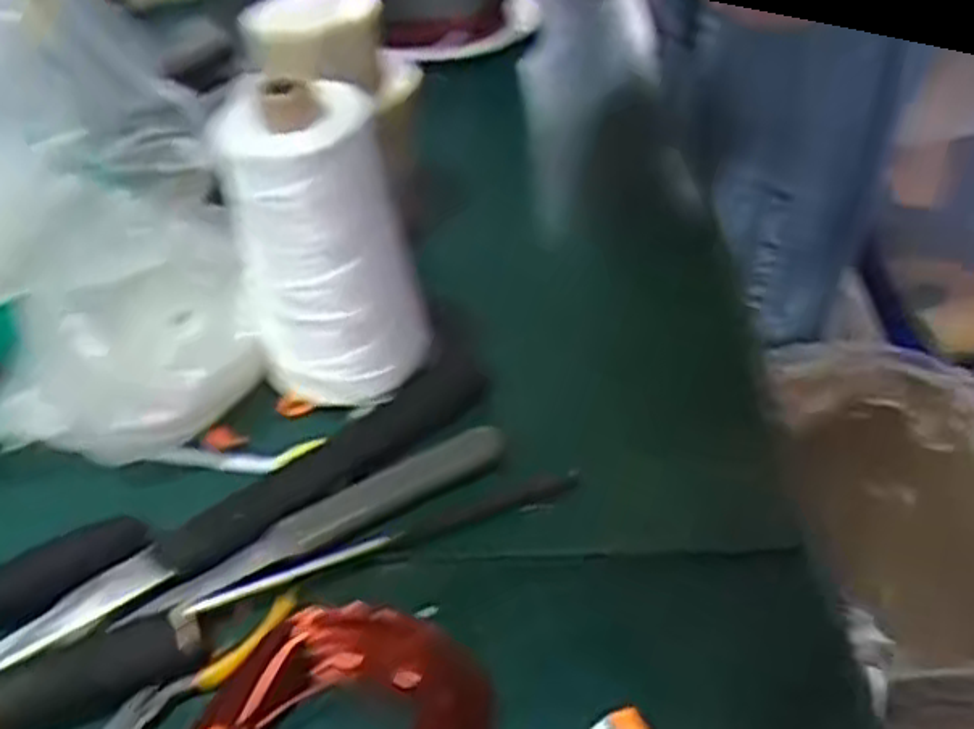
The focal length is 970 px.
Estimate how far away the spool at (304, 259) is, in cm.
49.8
